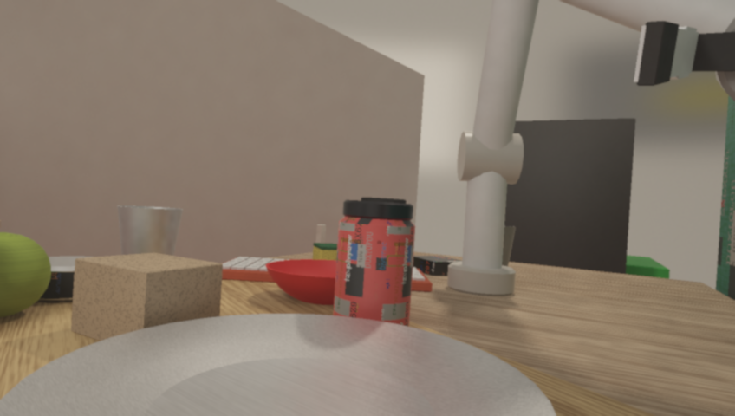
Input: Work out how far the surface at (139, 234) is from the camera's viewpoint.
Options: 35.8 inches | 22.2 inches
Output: 22.2 inches
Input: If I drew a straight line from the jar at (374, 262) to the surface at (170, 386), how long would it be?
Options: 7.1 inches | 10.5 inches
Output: 7.1 inches
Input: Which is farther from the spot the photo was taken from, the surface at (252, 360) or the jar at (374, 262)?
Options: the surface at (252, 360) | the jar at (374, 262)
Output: the jar at (374, 262)
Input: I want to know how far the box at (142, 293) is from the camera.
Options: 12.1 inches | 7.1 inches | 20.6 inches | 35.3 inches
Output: 12.1 inches
